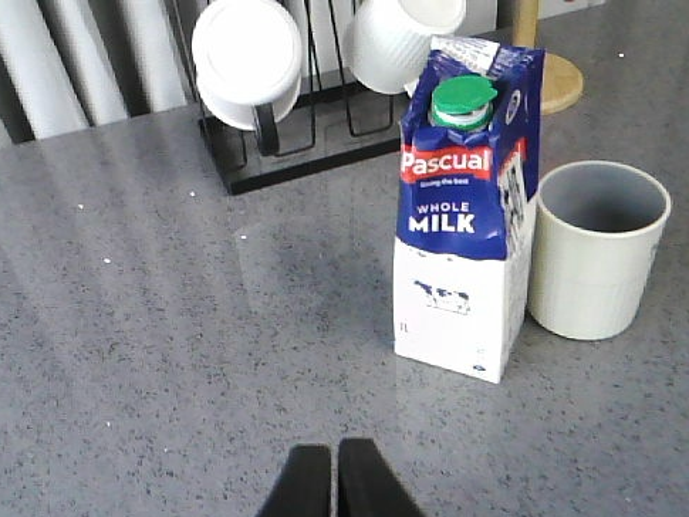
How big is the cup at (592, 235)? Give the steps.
True span ≈ 12.1 cm
Opposite edges: (560, 333), (616, 163)
Apparent span = √((616 - 560)² + (333 - 163)²) = 179 px
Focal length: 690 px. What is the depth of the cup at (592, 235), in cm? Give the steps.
Depth = focal length · true span / apparent span = 690 · 12.1 / 179 = 46.6 cm
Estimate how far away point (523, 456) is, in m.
0.430
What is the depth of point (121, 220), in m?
0.635
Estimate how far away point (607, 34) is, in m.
0.821
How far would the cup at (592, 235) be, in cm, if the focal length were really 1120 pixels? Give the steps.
Depth = focal length · true span / apparent span = 1120 · 12.1 / 179 = 75.7 cm
